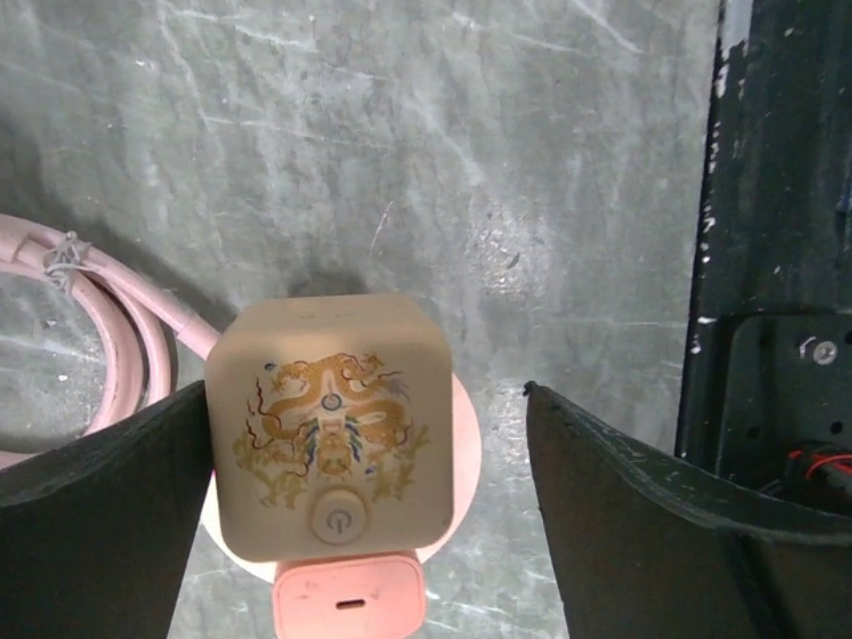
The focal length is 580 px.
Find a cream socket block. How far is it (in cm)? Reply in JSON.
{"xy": [329, 366], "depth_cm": 12.8}
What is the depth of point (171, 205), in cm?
19.9
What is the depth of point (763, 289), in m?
0.238
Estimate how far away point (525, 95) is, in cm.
21.0
